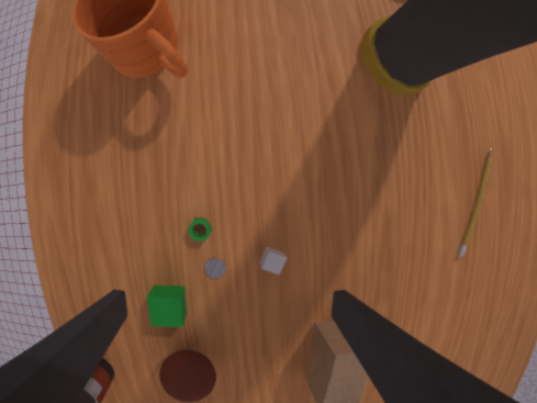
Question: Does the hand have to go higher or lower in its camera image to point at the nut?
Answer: Up

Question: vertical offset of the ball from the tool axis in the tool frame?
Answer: 0.114 m down

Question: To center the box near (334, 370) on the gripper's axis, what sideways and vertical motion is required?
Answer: 0.091 m right, 0.105 m down

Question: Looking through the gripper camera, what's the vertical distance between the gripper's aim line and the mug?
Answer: 0.225 m up

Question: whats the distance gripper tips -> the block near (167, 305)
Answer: About 0.119 m

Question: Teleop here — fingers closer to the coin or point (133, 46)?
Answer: The coin

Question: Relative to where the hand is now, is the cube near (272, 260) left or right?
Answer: Right

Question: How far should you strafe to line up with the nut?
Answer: 0.031 m left

